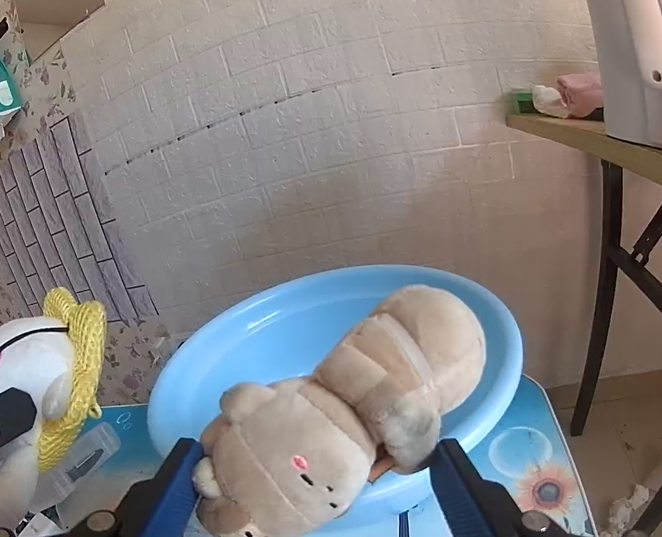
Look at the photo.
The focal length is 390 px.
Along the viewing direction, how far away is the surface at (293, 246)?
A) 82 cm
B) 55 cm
A

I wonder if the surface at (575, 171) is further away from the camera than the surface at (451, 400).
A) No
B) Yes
B

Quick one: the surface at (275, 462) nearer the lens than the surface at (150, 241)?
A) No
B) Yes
B

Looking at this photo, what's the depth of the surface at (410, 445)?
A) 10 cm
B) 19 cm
A

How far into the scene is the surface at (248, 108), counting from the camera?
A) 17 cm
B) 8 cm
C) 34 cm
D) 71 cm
D

